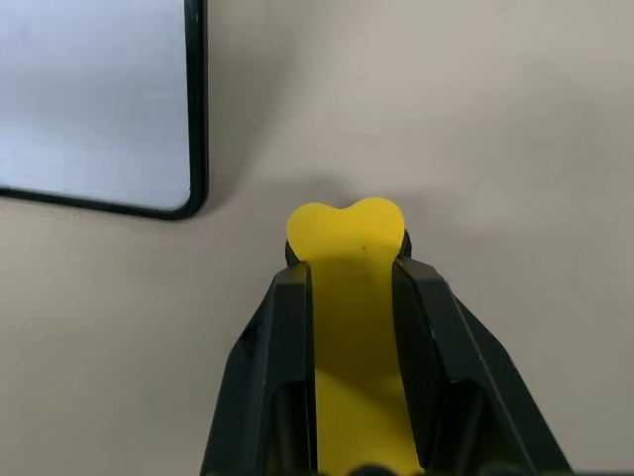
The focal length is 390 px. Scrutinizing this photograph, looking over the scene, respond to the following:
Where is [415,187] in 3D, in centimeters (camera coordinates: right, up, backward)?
(3.5, 1.7, -13.4)

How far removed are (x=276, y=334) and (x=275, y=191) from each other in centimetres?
7.5

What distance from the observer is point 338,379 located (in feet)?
0.297

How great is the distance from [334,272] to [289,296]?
23mm

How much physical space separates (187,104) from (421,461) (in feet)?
0.364

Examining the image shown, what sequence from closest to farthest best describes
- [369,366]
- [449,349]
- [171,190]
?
[449,349], [369,366], [171,190]

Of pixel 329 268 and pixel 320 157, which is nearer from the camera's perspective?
pixel 329 268

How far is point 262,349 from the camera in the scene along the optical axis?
0.217 ft

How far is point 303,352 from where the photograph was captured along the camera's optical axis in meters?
0.064

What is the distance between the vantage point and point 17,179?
5.37 inches

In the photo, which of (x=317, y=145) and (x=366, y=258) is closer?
(x=366, y=258)

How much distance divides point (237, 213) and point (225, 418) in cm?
8.6

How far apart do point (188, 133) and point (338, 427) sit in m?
0.095

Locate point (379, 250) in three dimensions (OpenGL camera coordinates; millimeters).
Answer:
(17, -3, -97)

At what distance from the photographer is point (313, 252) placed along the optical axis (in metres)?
0.097

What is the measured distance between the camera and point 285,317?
0.070m

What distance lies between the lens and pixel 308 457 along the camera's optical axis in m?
0.065

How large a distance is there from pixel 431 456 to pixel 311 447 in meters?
0.021

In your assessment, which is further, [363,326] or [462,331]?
[363,326]

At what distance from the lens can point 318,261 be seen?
97 mm

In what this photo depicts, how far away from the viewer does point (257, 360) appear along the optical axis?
0.215ft

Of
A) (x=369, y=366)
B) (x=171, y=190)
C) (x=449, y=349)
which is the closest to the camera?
(x=449, y=349)

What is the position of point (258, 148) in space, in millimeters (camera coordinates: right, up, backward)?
(-19, 31, -134)
